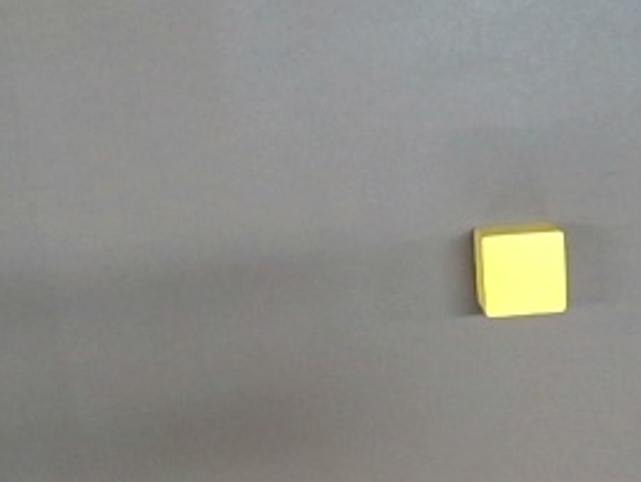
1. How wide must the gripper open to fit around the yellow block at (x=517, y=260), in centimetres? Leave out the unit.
5.2
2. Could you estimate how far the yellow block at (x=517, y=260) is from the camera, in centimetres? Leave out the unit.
57.9
